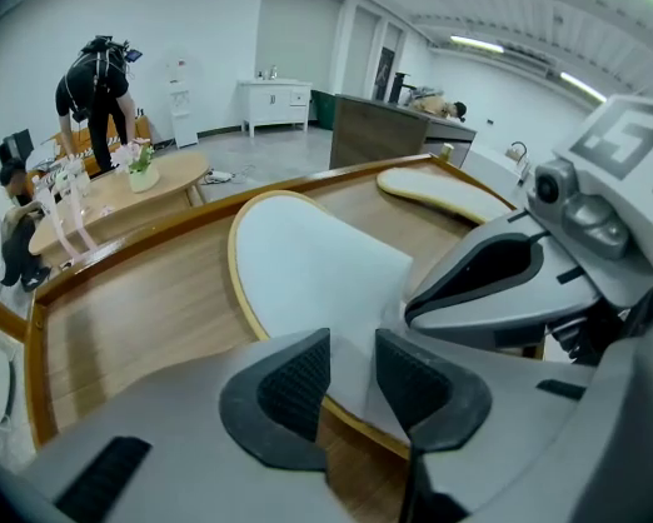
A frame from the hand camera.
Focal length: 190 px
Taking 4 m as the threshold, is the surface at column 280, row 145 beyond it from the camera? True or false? False
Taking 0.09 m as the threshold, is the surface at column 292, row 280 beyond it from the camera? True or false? True
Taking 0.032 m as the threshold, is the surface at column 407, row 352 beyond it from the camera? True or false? True
